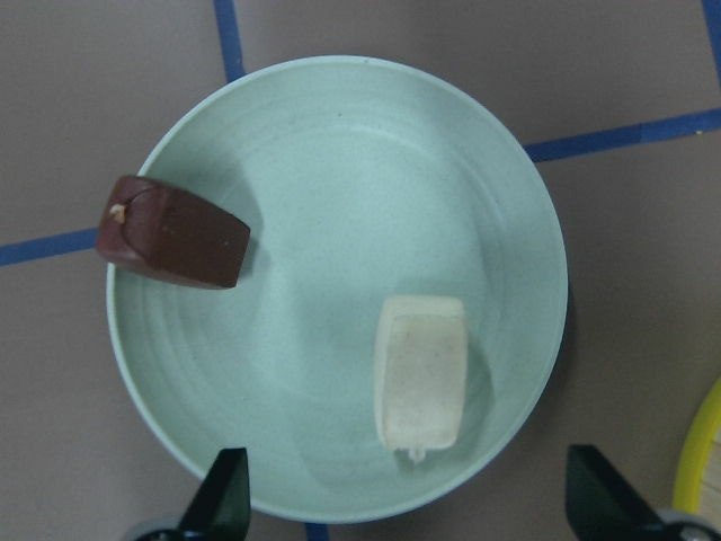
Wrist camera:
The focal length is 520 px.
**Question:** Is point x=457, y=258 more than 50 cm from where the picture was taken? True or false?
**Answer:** false

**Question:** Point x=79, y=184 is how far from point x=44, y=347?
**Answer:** about 8.0 cm

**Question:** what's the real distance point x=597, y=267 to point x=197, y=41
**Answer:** about 22.6 cm

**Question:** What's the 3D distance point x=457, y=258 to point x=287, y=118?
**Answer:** about 10.4 cm

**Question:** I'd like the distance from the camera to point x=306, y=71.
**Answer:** about 23.3 cm

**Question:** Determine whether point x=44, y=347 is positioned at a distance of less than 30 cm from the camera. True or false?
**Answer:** true

